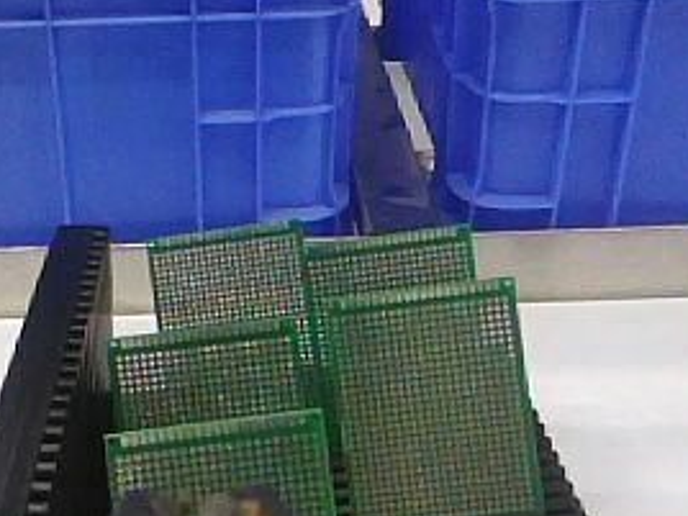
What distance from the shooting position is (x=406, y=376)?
0.396 metres

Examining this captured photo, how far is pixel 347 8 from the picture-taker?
546 millimetres

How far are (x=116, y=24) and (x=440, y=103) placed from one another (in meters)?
0.183

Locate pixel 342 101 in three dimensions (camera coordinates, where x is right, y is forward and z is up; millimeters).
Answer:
(-1, 576, 71)

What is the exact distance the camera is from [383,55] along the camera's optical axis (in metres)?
0.800

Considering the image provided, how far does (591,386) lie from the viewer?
1.793ft

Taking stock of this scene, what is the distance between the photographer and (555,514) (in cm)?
40.4

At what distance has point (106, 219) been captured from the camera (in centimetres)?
58.2

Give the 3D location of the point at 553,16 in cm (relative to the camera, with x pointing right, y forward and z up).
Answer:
(8.8, 55.9, 10.3)

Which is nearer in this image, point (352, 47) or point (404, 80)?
point (352, 47)

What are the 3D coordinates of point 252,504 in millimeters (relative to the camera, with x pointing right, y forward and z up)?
(-8, 108, -21)

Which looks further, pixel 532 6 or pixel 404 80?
pixel 404 80

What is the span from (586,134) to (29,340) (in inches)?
12.38

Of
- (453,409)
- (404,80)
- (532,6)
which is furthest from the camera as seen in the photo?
(404,80)

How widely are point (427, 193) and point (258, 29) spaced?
0.444 feet

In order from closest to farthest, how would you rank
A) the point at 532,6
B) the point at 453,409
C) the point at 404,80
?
the point at 453,409 < the point at 532,6 < the point at 404,80

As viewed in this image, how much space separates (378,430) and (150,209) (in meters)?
0.224

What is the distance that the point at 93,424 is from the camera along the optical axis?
0.362 metres

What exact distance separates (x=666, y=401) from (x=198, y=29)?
0.247 metres

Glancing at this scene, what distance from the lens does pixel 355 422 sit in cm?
39.5

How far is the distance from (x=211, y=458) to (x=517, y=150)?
30.6 centimetres

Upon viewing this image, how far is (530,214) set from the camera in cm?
60.7
